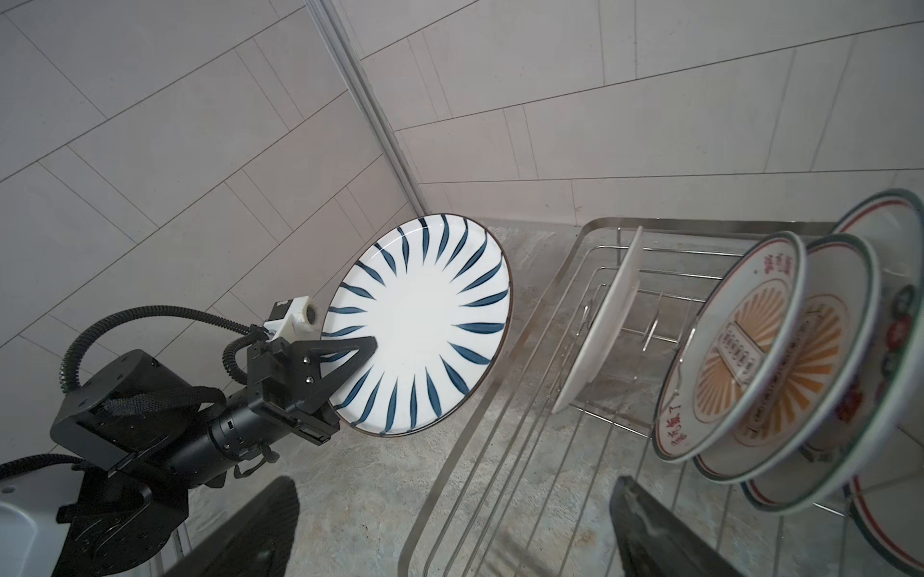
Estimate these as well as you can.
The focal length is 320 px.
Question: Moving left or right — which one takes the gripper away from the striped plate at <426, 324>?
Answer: right

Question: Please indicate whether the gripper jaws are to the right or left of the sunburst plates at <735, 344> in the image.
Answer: left

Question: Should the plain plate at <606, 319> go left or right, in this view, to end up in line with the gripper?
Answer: left

